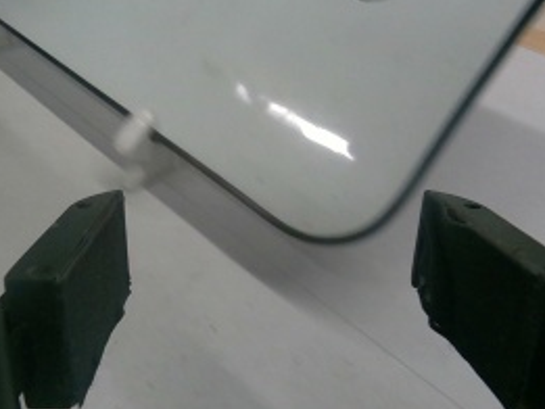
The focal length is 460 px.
**Along the viewing direction, how far away is the spot at pixel 460,99, in centimetres? Tell me briefly.**
About 16.0 cm from the camera.

**hey which is further back, the spot at pixel 324,211 or the spot at pixel 475,222
Tell me briefly.**
The spot at pixel 324,211 is further away.

**What is the distance between the camera and the spot at pixel 65,107, in centimetres? Tell me briefly.**
It's roughly 25.5 cm from the lens.

**How far from the camera would you say the spot at pixel 397,59 is, in centimetres? Tell me briefly.**
Around 17.0 cm.

**What's the camera's distance to the spot at pixel 46,78, in centimetres? Tell me briefly.**
The spot at pixel 46,78 sits about 27.3 cm away.

**need distance the spot at pixel 324,211 to the spot at pixel 65,107
I need it in centimetres. Tell me briefly.**
About 17.5 cm.

